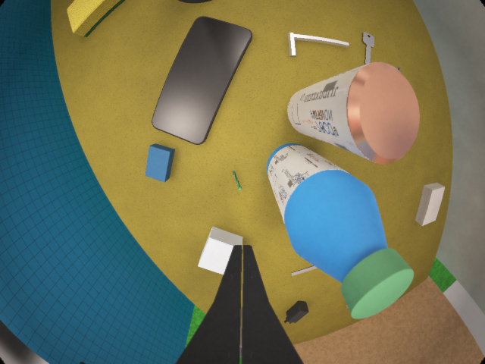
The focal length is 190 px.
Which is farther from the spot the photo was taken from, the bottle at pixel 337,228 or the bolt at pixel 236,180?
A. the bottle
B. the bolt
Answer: B
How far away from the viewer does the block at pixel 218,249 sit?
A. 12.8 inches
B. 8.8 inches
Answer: B
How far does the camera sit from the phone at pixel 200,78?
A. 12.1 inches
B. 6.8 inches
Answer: B
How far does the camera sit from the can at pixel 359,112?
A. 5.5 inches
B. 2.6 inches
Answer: B
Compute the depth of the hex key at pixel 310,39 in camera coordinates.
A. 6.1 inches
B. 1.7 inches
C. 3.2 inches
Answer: A
